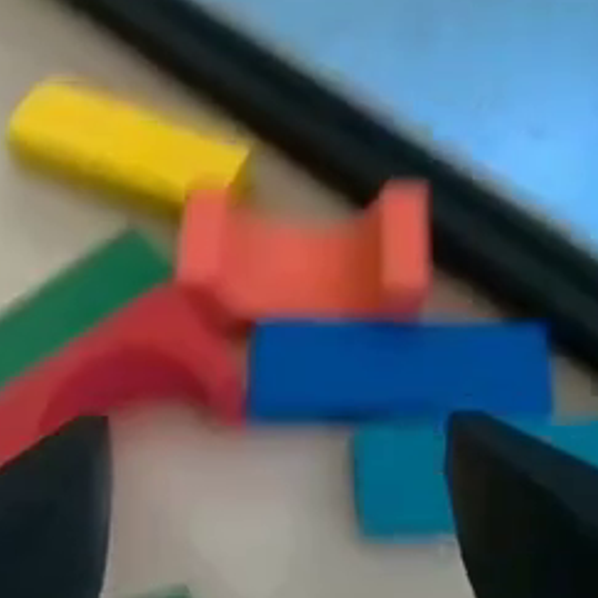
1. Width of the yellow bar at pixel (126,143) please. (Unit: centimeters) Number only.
3.0
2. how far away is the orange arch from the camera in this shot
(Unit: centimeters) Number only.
21.4
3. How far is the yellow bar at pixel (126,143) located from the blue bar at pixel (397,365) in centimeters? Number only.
10.5
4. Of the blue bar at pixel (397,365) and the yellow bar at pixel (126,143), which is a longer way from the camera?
yellow bar
